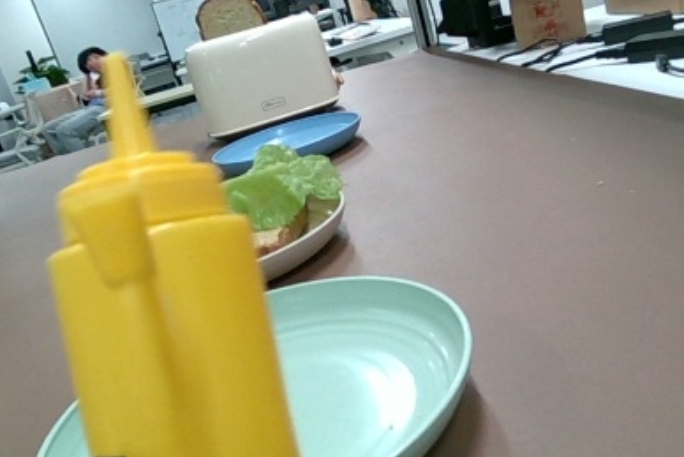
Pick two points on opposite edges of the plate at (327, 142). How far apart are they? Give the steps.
Physical size ≈ 19.6 cm
Edge pixels: (212, 159), (358, 125)
Apparent size = sqrt((358 - 212)^2 + (159 - 125)^2) = 150 px
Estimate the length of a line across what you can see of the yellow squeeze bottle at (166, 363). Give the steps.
Physical size ≈ 4.6 cm
Edge pixels: (74, 384), (271, 340)
Apparent size = sqrt((271 - 74)^2 + (384 - 340)^2) = 202 px
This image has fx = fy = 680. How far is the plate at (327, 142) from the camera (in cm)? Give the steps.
Distance from the camera = focal length * physical size / apparent size = 680 * 19.6 / 150 = 88.9 cm
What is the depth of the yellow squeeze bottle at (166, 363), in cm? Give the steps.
Distance from the camera = focal length * physical size / apparent size = 680 * 4.6 / 202 = 15.5 cm
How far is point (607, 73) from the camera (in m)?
0.894
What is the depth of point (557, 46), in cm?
118.4
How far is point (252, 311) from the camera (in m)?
0.158
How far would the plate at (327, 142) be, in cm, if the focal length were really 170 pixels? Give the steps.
Distance from the camera = focal length * physical size / apparent size = 170 * 19.6 / 150 = 22.2 cm
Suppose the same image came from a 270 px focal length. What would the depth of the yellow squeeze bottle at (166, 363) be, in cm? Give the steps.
Distance from the camera = focal length * physical size / apparent size = 270 * 4.6 / 202 = 6.1 cm
